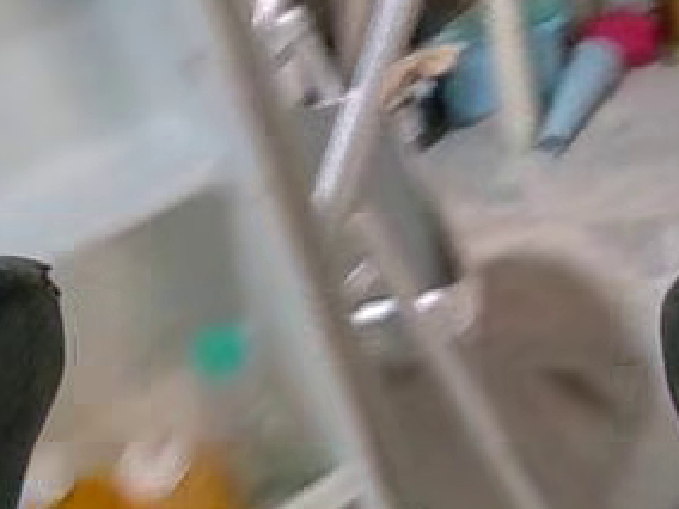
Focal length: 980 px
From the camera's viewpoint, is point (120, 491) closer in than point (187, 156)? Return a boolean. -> False
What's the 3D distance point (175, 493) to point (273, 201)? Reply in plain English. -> 19.5 cm
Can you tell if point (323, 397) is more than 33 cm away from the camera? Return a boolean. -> True
